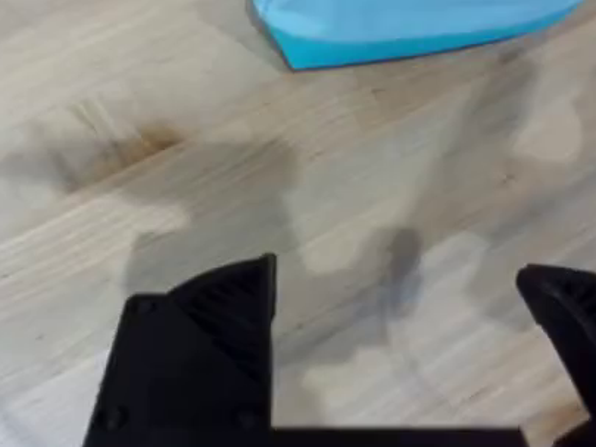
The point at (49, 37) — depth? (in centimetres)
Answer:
30.2 centimetres.
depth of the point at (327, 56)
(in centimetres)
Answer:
33.1 centimetres.
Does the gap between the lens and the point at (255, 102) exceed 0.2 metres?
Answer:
Yes.
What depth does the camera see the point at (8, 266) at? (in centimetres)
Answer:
29.4 centimetres.
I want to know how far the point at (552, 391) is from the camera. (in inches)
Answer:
15.9 inches.
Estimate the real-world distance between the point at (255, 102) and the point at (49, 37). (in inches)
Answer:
4.8 inches.
